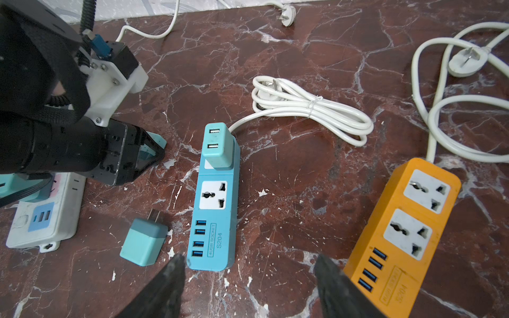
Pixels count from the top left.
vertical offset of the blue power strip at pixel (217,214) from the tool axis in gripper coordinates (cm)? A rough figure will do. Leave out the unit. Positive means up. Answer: -6
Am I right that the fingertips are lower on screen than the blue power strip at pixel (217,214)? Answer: Yes
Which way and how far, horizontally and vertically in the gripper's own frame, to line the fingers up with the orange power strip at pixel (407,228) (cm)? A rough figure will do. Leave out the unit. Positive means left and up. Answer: [-16, -5]
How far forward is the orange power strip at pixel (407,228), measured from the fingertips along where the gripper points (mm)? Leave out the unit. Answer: 72
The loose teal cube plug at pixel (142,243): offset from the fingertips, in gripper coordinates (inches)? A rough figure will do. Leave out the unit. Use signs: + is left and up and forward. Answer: [5, -4, 4]
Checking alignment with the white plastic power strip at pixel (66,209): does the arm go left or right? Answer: left
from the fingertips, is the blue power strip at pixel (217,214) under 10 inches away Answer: Yes
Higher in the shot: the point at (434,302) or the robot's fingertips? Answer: The robot's fingertips
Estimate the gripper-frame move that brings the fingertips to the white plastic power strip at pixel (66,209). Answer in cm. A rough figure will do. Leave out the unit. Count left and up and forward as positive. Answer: [27, -9, 14]
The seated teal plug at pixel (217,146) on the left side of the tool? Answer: Yes
